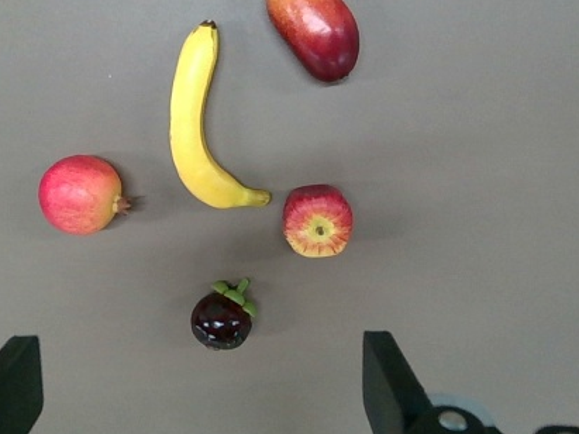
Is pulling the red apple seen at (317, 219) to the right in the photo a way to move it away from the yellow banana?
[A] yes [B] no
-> A
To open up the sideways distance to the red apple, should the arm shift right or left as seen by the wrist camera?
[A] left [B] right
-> A
